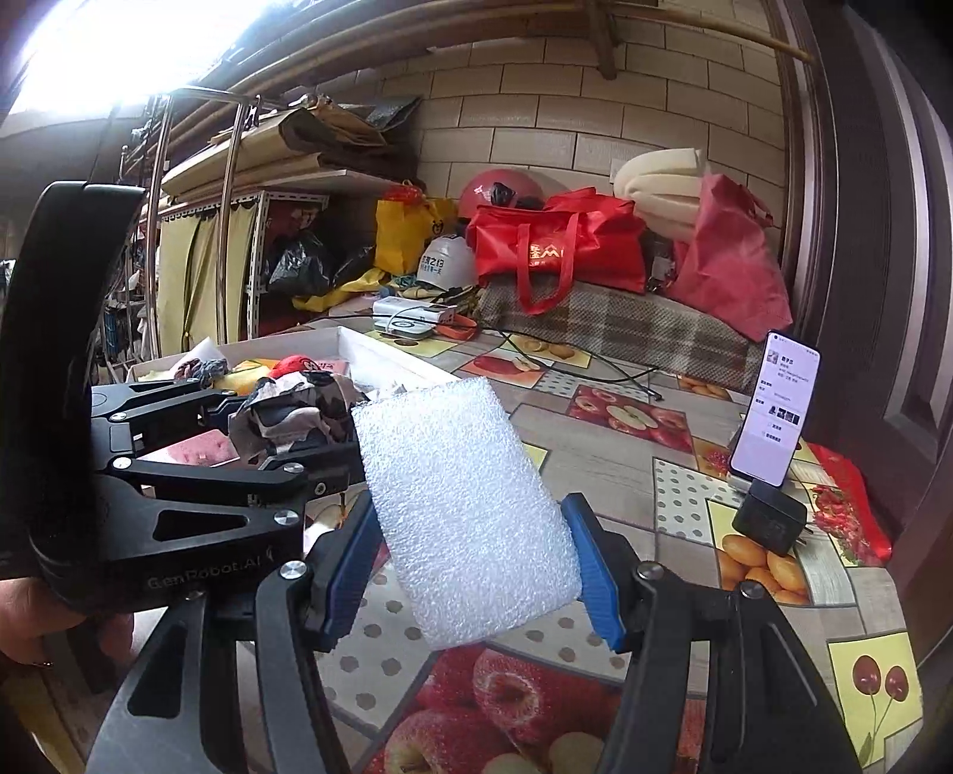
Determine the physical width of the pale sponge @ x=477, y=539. Just about 5.0cm.
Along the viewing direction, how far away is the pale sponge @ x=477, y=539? The pale sponge @ x=477, y=539 sits about 9.8cm away.
